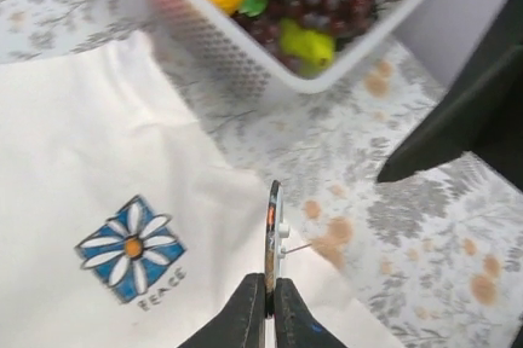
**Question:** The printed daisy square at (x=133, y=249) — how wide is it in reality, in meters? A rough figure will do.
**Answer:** roughly 0.08 meters

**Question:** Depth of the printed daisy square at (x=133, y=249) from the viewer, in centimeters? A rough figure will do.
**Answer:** The depth is 43 centimeters.

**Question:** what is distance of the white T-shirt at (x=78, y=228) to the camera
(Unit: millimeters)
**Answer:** About 417 millimeters from the camera.

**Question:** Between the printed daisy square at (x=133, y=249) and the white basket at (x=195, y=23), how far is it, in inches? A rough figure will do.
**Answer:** I get 9 inches.

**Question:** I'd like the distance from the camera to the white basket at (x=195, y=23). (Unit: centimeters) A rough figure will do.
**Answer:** It's 48 centimeters away.

